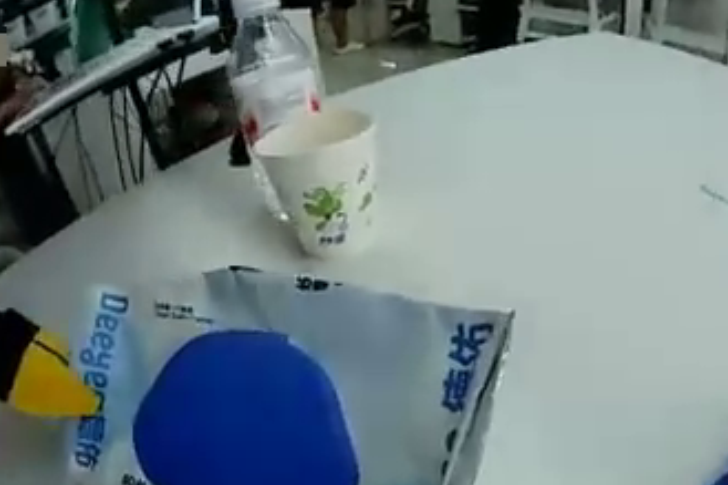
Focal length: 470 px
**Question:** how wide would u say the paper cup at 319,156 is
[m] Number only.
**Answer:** 0.065

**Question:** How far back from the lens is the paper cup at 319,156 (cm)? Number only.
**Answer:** 24.7

